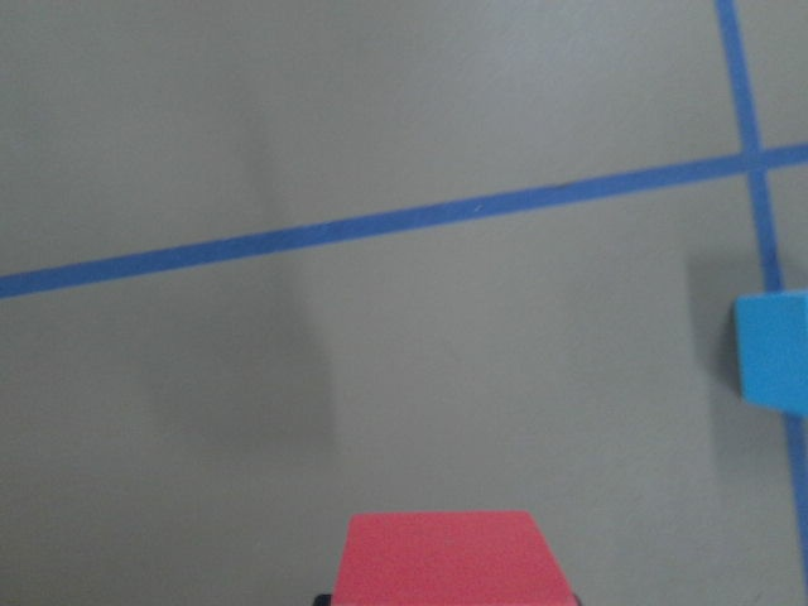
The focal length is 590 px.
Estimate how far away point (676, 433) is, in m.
0.28
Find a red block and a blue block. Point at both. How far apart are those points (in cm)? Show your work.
Red block: at (463, 558), depth: about 14.2 cm
Blue block: at (773, 321), depth: about 26.0 cm
Difference across the image: about 15.9 cm
Depth difference = 26.0 - 14.2 = 11.8 cm
Distance = sqrt(difference across the image^2 + depth difference^2) = sqrt(15.9^2 + 11.8^2) = 19.8 cm
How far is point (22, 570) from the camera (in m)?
0.27
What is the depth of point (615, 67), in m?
0.28
